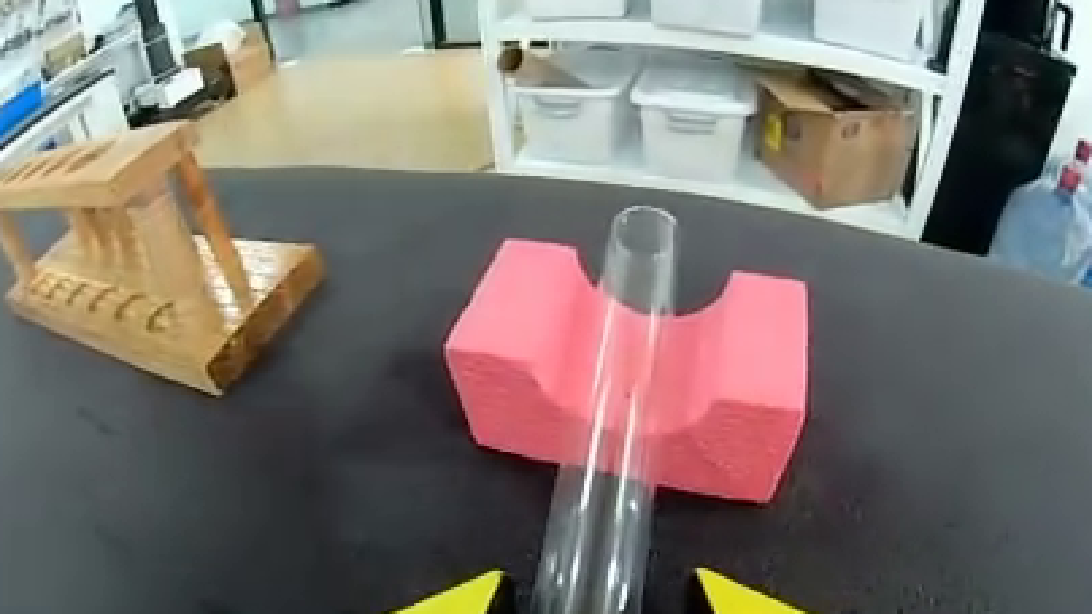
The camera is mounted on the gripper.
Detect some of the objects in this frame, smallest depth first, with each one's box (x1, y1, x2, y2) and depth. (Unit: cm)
pink foam block: [446, 241, 808, 503]; 11.5 cm
white metal shelf: [497, 16, 946, 95]; 108.9 cm
cardboard box: [754, 70, 916, 208]; 122.4 cm
white plastic storage bin: [632, 60, 757, 181]; 128.4 cm
white plastic storage bin: [508, 46, 638, 165]; 138.6 cm
white metal shelf: [503, 138, 908, 235]; 141.8 cm
cardboard box: [184, 24, 273, 100]; 272.0 cm

